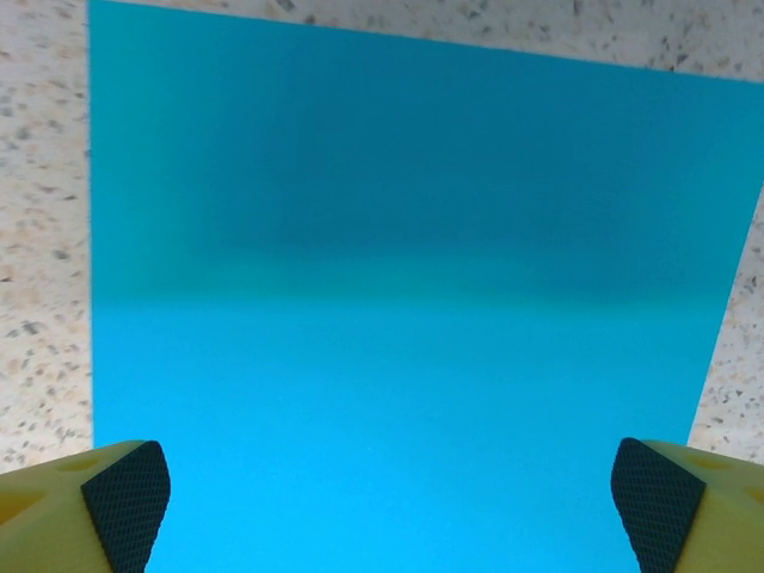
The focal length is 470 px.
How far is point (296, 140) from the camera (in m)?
0.130
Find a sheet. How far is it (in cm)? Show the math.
Position in the image: (394, 299)
Edge pixels: (93, 287), (728, 287)
Size in the image = 728 - 93 = 635 px
Physical size: about 18.9 cm
Distance from the camera = focal length * physical size / size in the image = 470 * 18.9 / 635 = 14.0 cm
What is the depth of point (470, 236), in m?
0.134
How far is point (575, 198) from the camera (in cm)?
13.1
